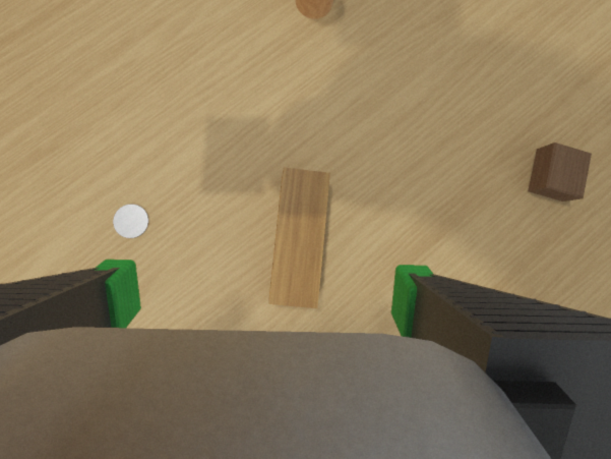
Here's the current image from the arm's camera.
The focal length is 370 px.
How close are the fingertips to the block at column 299, row 238, distance-wise? Measure in mm. Roughly is fine.
Answer:
About 111 mm.
Would the gripper have to move left or right to meet the coin?
Answer:
Left.
Distance, please: fingertips to the block at column 559, row 172. Measure in mm. Roughly is fine.
Answer:
About 240 mm.
I'm teleoperating. How do I nudge the gripper in its own frame to get to the spot at pixel column 578, row 176? Measure in mm. Roughly is fine.
Answer:
Right 204 mm; up 10 mm; forward 146 mm.
Should you shift left or right to be lined up with the spot at pixel column 29, row 225?
Answer:
Left.
